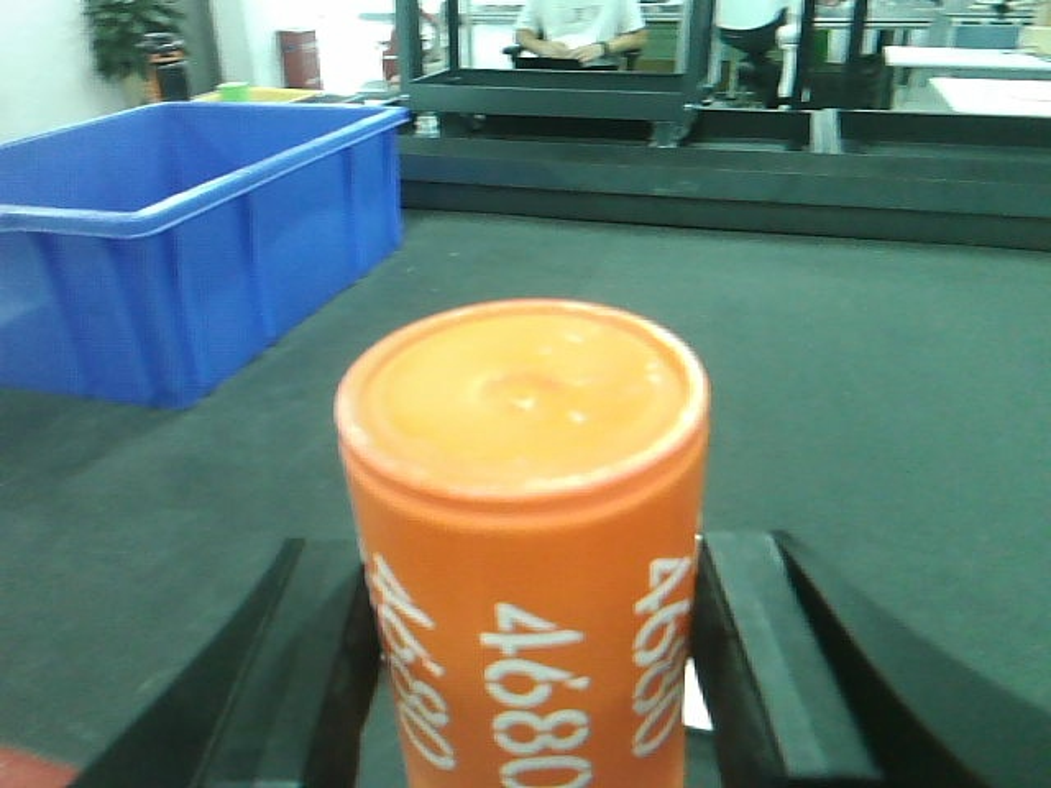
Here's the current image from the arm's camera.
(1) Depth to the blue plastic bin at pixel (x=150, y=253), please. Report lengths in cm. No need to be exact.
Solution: Approx. 63 centimeters
